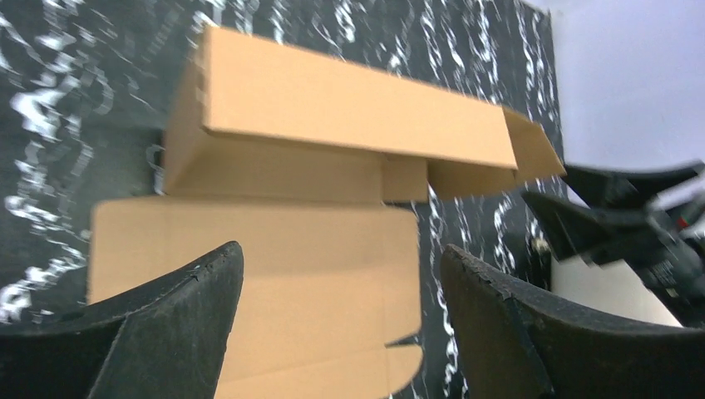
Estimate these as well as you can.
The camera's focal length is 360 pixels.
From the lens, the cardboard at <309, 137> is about 8.2 inches away.
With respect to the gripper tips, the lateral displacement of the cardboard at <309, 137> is 0.7 inches left.
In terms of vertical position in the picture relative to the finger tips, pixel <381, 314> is further down.
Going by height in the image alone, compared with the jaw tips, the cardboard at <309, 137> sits higher.
